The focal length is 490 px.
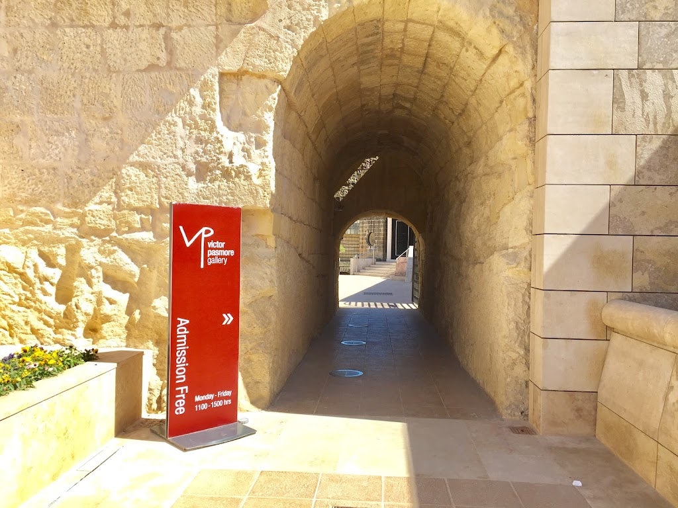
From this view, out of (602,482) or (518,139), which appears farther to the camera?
(518,139)

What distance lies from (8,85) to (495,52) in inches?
158

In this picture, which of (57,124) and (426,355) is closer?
(57,124)

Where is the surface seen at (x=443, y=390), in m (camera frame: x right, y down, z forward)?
(1.02, 1.33, 4.80)

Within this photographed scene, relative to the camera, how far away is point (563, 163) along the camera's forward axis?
145 inches

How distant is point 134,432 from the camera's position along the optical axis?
357 centimetres

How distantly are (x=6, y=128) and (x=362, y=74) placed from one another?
343 cm

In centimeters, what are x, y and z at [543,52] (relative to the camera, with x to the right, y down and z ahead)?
(159, -157, 382)

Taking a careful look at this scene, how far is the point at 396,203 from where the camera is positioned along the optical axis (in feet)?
34.8

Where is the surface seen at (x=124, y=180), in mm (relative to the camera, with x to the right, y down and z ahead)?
(-1741, -600, 4000)

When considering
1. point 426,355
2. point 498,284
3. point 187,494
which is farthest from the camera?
point 426,355

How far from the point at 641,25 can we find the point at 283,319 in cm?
374

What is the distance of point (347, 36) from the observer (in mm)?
4395

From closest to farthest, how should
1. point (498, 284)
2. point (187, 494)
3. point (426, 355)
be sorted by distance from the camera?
point (187, 494), point (498, 284), point (426, 355)

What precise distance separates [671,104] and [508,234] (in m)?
1.51

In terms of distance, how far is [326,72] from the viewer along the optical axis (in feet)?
15.6

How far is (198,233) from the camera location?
3.41m

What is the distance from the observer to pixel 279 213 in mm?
4238

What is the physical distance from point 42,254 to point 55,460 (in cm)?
191

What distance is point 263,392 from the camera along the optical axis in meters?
4.09

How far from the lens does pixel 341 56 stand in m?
4.71

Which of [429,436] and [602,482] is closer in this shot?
[602,482]

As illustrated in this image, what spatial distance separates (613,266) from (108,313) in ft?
13.1
